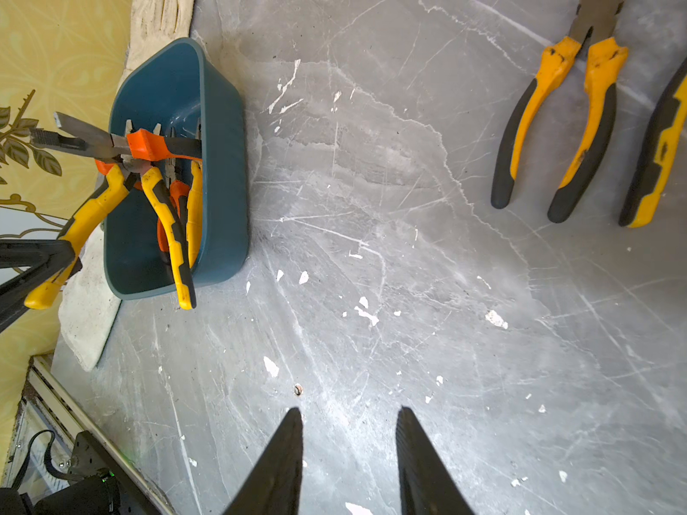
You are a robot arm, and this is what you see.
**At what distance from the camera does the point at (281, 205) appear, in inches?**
11.8 in.

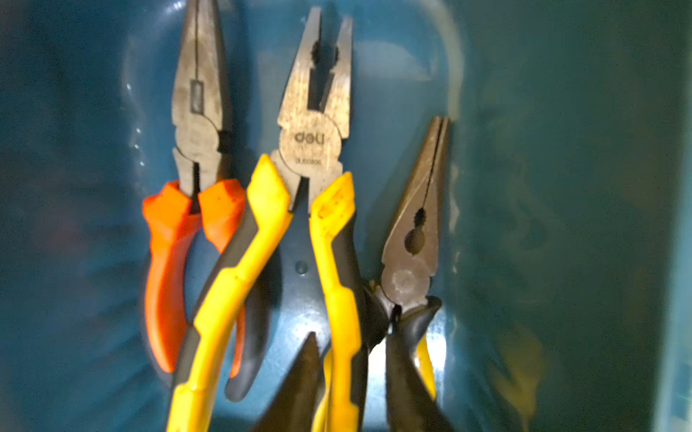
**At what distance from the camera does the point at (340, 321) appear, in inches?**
3.0 in.

